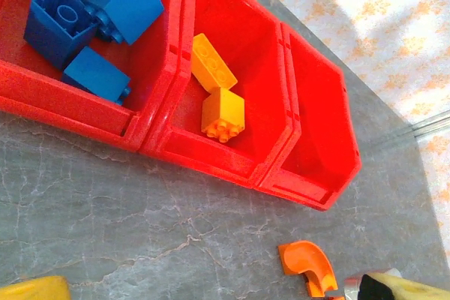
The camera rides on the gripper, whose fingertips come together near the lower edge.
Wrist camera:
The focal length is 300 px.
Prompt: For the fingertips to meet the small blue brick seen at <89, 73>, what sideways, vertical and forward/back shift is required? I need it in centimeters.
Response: 8.8 centimeters to the left, then 5.0 centimeters up, then 15.0 centimeters forward

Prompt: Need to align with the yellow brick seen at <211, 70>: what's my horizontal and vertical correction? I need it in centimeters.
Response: 0.3 centimeters to the left, then 4.1 centimeters up

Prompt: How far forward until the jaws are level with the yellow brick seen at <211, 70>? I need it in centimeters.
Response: 25.8 centimeters

